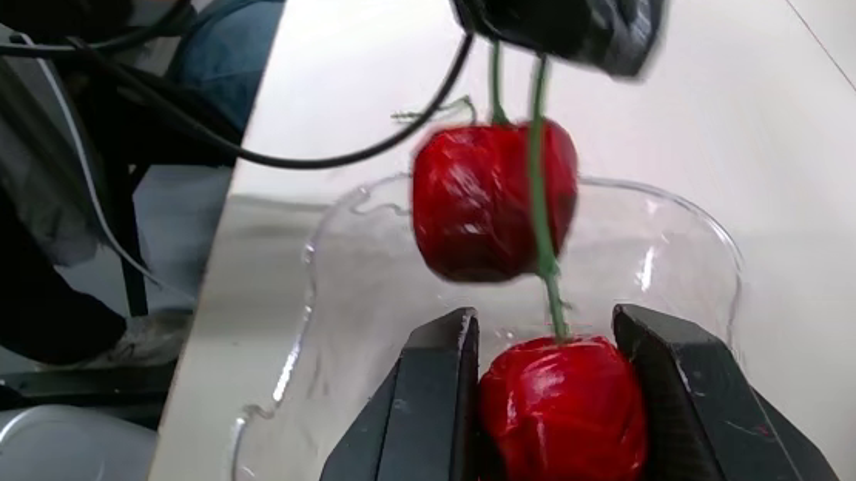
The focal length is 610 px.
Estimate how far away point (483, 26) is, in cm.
7.3
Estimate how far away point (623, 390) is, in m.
0.075
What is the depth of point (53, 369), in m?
1.009
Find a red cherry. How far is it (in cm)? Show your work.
Position in the image: (563, 449)
Endpoints: (481, 444), (645, 444)
Size in the image = 645 - 481 = 164 px
Real size: about 2.0 cm
Depth = focal length * real size / size in the image = 610 * 2.0 / 164 = 7.4 cm
